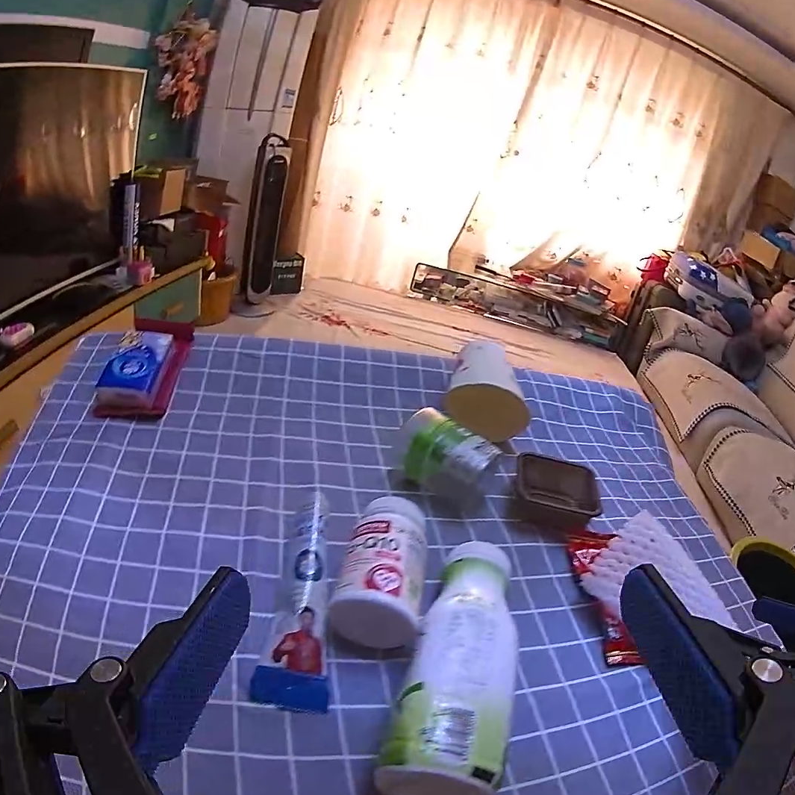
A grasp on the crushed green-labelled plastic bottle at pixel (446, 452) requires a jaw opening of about 7.3 cm.
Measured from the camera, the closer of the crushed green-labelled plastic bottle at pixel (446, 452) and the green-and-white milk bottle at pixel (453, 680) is the green-and-white milk bottle.
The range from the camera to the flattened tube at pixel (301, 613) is 21.7 cm.
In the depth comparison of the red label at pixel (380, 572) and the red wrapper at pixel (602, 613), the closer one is the red label.
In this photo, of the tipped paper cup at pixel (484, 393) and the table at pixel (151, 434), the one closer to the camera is the table.
